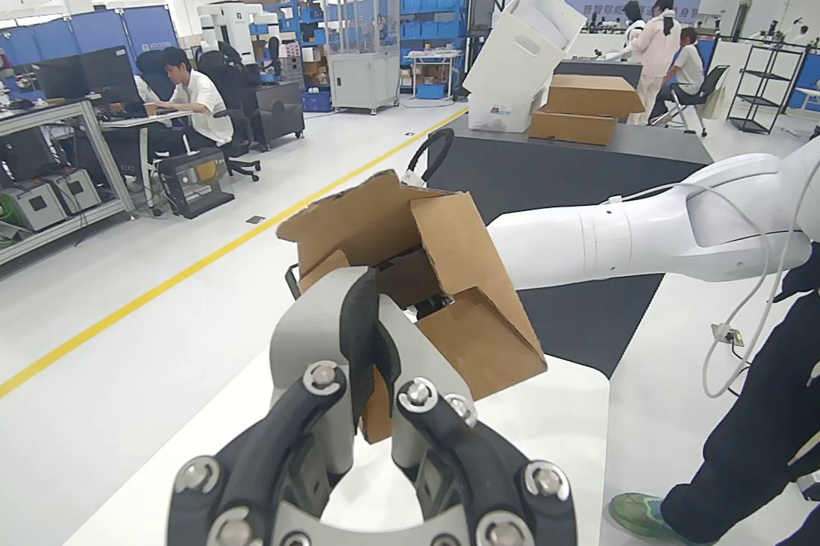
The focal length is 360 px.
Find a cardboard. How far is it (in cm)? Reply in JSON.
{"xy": [577, 128], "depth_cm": 94.1}
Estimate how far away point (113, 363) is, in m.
1.62
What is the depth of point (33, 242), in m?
2.30
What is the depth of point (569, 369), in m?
0.62
